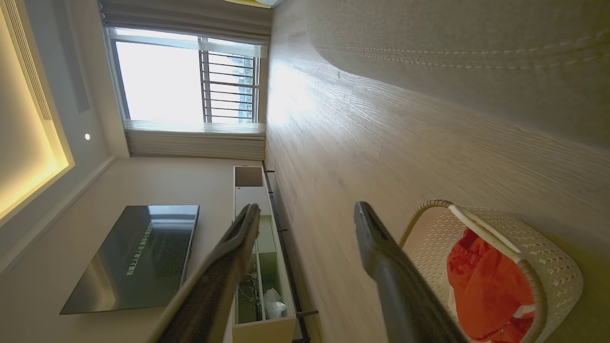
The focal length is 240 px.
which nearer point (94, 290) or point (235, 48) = point (94, 290)
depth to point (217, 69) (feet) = 11
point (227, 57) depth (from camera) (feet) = 11
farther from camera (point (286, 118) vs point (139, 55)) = point (139, 55)
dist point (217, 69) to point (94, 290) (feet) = 10
